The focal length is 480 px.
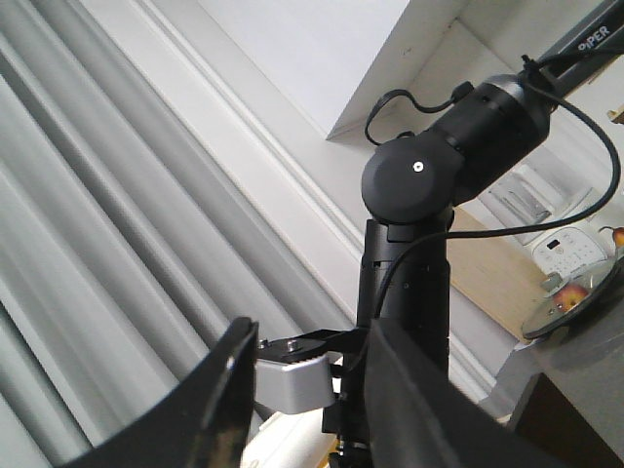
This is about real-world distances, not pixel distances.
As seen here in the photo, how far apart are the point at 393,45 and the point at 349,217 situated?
424 mm

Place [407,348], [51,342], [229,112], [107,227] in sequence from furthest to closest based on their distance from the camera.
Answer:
1. [229,112]
2. [107,227]
3. [51,342]
4. [407,348]

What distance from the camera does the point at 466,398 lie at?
0.08 meters

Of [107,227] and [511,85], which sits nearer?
[511,85]

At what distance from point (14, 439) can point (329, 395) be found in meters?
0.62

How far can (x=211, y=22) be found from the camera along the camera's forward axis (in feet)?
4.55

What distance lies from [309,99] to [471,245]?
0.58 metres

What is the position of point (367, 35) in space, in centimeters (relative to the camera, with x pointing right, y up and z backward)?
(12.4, 40.5, -109.3)

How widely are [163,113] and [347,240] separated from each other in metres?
0.53

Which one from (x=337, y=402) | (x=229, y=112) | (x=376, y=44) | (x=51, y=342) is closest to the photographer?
(x=337, y=402)

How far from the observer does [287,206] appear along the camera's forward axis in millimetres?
1156

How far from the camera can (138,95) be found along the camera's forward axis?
45.02 inches

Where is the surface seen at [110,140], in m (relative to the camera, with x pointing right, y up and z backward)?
(-0.428, 0.157, -1.027)

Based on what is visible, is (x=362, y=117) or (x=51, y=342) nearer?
(x=51, y=342)

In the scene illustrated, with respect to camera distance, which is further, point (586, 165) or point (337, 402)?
point (586, 165)

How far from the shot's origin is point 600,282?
99.4 centimetres

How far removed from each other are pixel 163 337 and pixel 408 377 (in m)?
0.82

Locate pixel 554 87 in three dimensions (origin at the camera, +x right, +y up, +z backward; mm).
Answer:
(150, 79, -302)

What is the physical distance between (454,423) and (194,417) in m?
0.04

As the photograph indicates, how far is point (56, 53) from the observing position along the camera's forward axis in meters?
1.07

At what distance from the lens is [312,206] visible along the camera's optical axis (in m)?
1.18

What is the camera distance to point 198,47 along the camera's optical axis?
51.68 inches

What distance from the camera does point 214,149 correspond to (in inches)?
45.38
